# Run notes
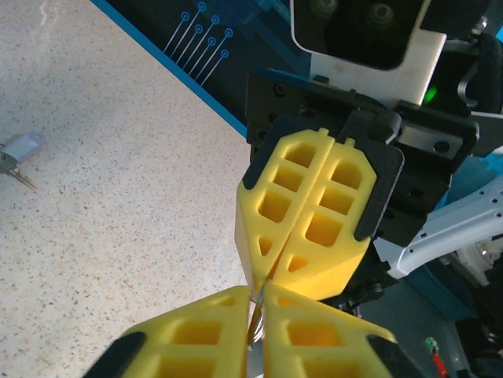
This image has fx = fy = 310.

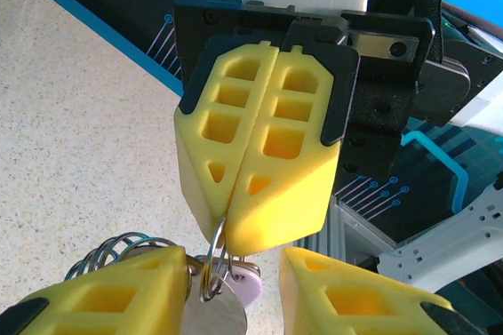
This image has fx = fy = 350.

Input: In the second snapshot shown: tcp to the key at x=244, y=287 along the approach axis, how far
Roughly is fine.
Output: Around 5 mm.
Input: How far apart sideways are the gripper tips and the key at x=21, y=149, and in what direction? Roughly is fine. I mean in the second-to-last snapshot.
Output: Left by 265 mm.
